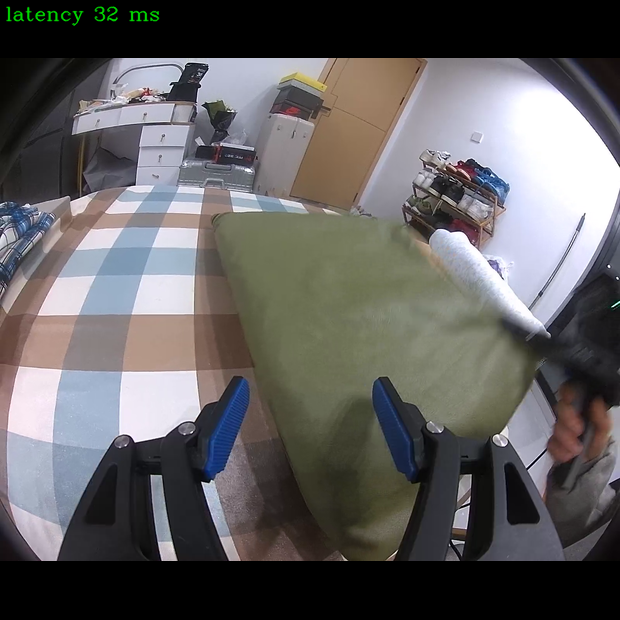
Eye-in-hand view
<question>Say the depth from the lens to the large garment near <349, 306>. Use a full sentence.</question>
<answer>The depth of the large garment near <349, 306> is 19.4 centimeters.</answer>
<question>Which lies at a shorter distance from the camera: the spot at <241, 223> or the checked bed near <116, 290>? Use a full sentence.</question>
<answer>Of the spot at <241, 223> and the checked bed near <116, 290>, nearest the camera position is the checked bed near <116, 290>.</answer>
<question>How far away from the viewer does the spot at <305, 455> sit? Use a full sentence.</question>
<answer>The camera's distance to the spot at <305, 455> comes out to 11.4 centimeters.</answer>
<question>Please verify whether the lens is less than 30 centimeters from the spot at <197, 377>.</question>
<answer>Yes</answer>
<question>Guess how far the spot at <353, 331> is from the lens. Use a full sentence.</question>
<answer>Seen from the camera, the spot at <353, 331> lies at a depth of 17.5 centimeters.</answer>
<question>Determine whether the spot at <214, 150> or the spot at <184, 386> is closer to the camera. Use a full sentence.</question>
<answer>Between the spot at <214, 150> and the spot at <184, 386>, the one that comes first in depth is the spot at <184, 386>.</answer>
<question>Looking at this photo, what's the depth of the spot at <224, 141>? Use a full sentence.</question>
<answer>The estimated depth of the spot at <224, 141> from the camera is 120.0 centimeters.</answer>
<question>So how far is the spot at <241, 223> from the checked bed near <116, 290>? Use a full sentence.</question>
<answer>The distance of the spot at <241, 223> from the checked bed near <116, 290> is about 17.0 centimeters.</answer>
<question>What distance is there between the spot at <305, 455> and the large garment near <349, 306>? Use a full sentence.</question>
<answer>A string stretched from the spot at <305, 455> to the large garment near <349, 306> would measure 12.2 centimeters.</answer>
